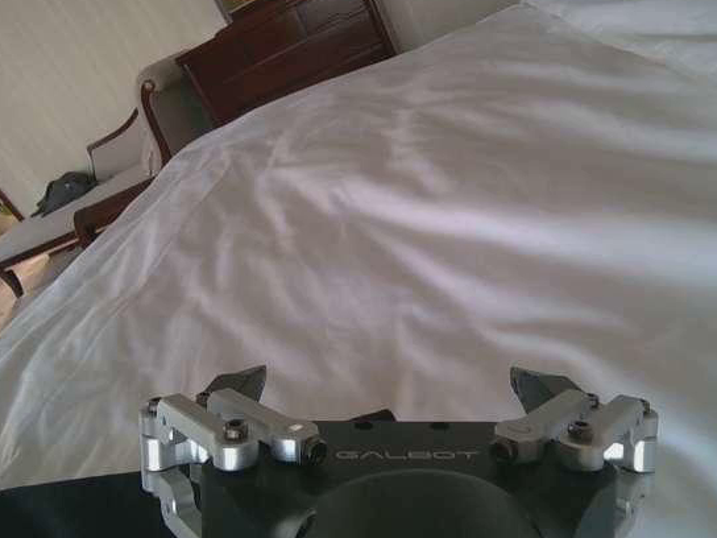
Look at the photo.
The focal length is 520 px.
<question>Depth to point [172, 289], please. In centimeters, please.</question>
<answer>roughly 66.7 cm</answer>
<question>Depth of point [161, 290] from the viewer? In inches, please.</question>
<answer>roughly 26.6 in</answer>
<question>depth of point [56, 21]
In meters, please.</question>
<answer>roughly 3.311 m</answer>
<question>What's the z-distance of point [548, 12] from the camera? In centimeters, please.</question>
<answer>roughly 104.2 cm</answer>
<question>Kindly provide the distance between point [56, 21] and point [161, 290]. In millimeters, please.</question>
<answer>roughly 3541 mm</answer>
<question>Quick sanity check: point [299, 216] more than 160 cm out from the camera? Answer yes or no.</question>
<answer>no</answer>
